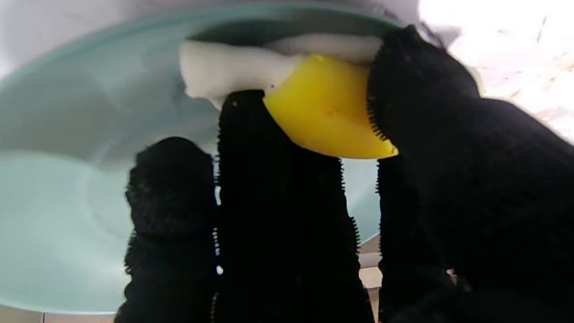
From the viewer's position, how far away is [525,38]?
101mm

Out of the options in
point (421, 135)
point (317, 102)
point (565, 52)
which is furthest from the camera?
point (565, 52)

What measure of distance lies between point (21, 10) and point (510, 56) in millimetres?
132

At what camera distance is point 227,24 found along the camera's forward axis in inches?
3.18

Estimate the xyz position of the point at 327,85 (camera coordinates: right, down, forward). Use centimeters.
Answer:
(1.0, -1.8, 8.6)

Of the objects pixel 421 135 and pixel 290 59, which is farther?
pixel 290 59

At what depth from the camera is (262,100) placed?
95mm

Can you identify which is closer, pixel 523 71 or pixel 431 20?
pixel 431 20

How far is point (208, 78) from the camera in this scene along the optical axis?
0.09 m

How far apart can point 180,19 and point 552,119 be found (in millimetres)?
189

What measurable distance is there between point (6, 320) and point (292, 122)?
537mm

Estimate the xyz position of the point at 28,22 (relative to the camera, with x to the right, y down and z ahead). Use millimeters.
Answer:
(-57, -31, 83)

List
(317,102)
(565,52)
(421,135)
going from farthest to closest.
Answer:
(565,52) > (317,102) > (421,135)

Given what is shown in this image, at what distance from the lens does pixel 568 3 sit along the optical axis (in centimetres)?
8.6

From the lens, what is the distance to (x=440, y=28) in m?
0.09

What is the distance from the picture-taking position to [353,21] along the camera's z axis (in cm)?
8.1

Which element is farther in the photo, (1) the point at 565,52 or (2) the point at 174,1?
(1) the point at 565,52

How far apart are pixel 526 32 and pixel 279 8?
74mm

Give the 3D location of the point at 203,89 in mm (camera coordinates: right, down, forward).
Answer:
(-20, -18, 91)

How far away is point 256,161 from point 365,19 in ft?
0.14

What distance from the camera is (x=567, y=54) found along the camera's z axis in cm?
11.0

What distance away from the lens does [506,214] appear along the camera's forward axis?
0.05 metres

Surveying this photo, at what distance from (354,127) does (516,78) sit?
0.263ft
